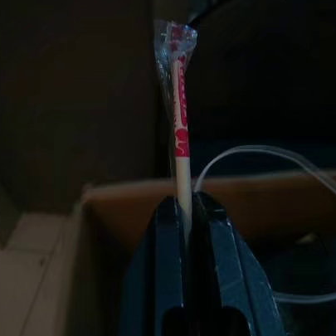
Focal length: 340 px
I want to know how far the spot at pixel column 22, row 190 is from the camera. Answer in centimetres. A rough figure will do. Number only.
92
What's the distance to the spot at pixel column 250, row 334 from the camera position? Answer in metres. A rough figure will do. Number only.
0.06
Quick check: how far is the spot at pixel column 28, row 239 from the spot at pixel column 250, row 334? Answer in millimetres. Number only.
965
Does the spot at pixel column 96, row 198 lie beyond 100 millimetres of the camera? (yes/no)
Yes
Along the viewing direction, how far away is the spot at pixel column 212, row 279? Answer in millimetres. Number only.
73
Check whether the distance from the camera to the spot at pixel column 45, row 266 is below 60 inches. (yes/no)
Yes
